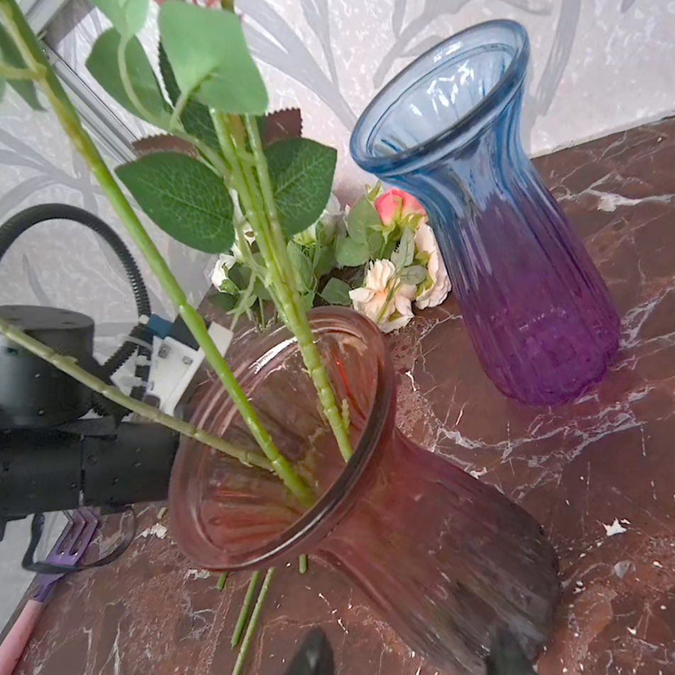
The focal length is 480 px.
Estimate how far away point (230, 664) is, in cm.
39.6
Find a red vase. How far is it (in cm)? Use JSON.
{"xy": [444, 552], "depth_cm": 21.1}
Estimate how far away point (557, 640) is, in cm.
28.4
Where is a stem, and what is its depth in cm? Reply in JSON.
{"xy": [16, 22], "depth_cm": 12.2}
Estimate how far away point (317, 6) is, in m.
0.542
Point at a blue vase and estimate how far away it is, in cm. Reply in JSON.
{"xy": [435, 142], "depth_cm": 21.7}
